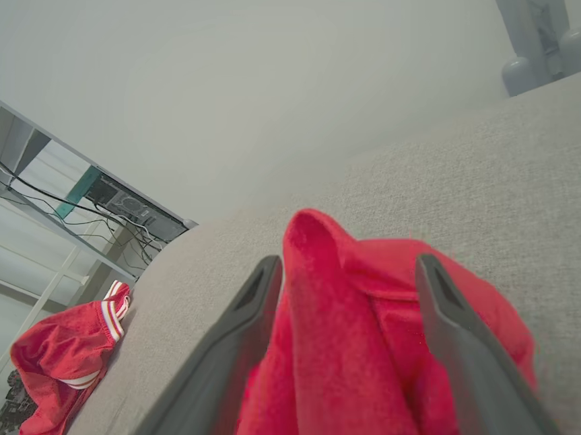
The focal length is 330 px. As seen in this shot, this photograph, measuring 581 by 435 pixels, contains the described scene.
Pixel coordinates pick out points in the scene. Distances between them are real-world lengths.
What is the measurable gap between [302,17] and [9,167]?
1211 millimetres

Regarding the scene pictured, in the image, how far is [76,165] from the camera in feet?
8.61

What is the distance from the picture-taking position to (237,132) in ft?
2.41

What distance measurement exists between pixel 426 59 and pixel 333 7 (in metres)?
0.15

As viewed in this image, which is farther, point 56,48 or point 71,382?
point 56,48

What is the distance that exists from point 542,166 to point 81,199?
1764 mm

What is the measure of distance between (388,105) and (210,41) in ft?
1.03

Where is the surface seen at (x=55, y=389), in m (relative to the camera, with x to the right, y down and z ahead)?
(-0.284, 0.210, 0.431)

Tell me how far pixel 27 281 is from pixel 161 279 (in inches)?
90.53

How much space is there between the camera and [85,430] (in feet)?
1.30

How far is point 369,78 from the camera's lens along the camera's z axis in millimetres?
536

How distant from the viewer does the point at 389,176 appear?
0.887 feet

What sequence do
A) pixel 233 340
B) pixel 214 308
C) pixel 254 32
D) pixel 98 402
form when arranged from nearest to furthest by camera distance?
pixel 233 340 < pixel 214 308 < pixel 98 402 < pixel 254 32

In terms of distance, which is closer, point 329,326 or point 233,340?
point 233,340

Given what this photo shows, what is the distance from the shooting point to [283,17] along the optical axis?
1.680 feet

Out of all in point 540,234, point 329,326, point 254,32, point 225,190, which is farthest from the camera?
point 225,190

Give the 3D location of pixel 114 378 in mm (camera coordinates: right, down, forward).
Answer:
(-206, 190, 412)

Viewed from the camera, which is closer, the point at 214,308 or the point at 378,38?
the point at 214,308

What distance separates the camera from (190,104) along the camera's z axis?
71.7 centimetres

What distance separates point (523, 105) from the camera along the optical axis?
0.714ft

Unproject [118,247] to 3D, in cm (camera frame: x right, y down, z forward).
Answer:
(-117.2, 21.5, 249.1)

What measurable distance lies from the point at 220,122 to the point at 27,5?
368mm

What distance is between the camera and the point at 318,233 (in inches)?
4.72
